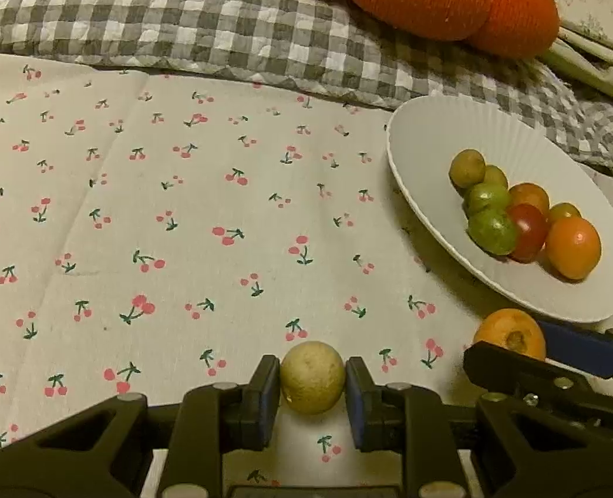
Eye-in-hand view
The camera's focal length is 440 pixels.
From the look of it, the surface at column 498, row 441 is 74 mm from the camera.
From the lens, the surface at column 93, row 402 is about 168 mm away.
The camera's distance to the surface at column 59, row 218 comes out to 221 mm.
Looking through the camera, the surface at column 532, row 416 is about 82 mm away.
